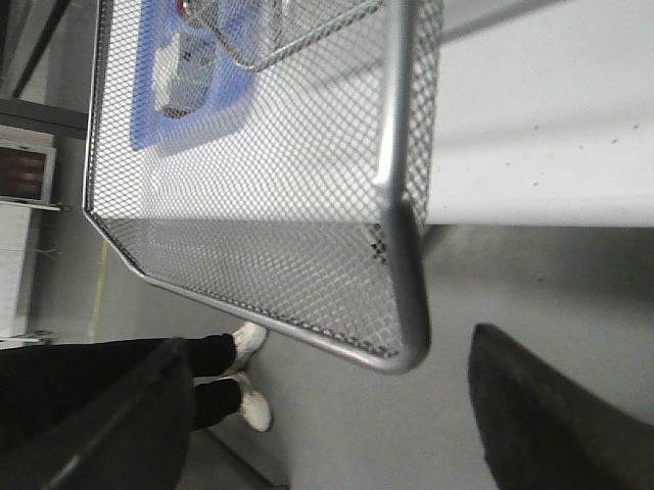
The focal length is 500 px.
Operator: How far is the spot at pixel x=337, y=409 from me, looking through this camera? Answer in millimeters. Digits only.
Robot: 1118
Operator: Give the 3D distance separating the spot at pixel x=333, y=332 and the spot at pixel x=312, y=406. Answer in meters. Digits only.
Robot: 1.092
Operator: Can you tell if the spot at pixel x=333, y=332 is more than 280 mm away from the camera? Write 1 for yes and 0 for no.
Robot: 0
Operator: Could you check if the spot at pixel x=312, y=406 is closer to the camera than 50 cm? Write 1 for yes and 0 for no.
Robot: 0
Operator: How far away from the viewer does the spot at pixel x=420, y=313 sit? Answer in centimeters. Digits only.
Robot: 10.7
